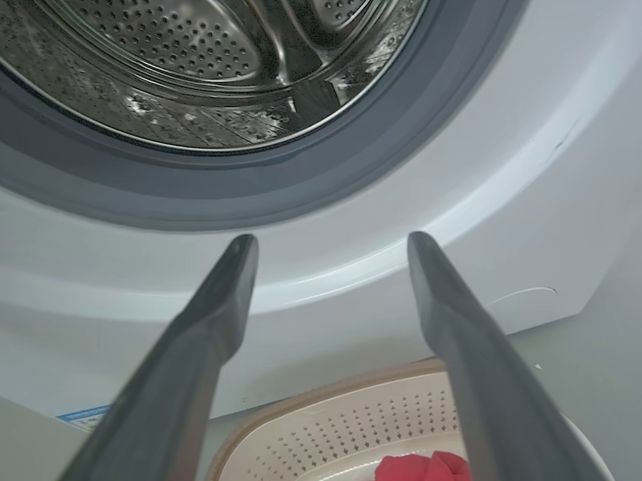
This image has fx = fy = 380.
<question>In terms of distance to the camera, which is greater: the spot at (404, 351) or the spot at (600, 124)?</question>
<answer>the spot at (404, 351)</answer>
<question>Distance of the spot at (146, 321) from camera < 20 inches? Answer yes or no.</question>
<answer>yes</answer>
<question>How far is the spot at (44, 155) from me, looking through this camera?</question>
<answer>8.7 inches</answer>
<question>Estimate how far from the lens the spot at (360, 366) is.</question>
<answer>17.2 inches</answer>
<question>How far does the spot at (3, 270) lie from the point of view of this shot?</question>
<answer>10.5 inches</answer>
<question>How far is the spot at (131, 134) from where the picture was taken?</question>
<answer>11.2 inches</answer>
